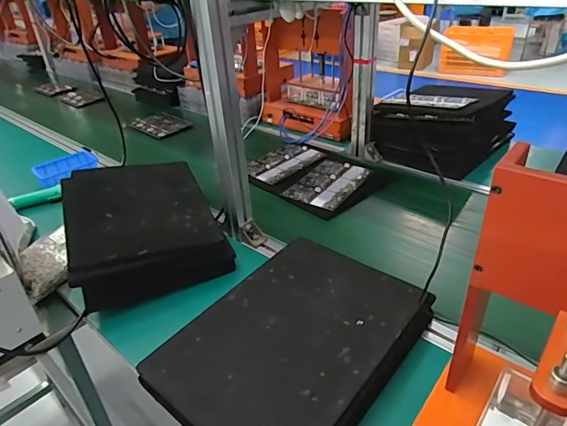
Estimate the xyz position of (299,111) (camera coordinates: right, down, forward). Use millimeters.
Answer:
(55, -349, 1434)

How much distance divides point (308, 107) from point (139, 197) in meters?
0.788

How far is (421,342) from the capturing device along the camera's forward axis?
2.000ft

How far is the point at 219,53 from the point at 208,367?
0.468 metres

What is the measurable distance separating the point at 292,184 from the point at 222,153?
0.317 metres

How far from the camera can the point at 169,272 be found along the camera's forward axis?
0.702 meters

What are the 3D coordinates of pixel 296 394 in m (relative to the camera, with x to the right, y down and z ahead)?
(0.016, 0.215, 0.496)

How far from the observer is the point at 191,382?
517 millimetres

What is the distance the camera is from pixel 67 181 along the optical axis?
2.955ft

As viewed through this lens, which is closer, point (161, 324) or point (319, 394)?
point (319, 394)

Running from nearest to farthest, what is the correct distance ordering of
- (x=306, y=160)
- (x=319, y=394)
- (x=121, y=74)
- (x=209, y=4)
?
(x=319, y=394) → (x=209, y=4) → (x=306, y=160) → (x=121, y=74)

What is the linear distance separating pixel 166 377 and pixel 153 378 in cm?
1.8

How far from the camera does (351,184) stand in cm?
100.8

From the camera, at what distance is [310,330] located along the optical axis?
57.2 centimetres

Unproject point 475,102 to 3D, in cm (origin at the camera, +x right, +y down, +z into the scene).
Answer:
(46.9, -26.9, 101.7)

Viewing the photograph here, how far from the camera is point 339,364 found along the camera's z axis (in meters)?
0.525

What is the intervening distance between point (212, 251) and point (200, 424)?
31.1 centimetres

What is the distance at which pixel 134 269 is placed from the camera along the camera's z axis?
667mm

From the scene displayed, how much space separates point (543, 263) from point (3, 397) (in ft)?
4.761

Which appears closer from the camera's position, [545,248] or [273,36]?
[545,248]

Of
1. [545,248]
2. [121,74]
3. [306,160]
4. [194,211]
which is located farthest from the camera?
[121,74]

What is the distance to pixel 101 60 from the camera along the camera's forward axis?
2.088m

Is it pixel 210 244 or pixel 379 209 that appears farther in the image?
pixel 379 209
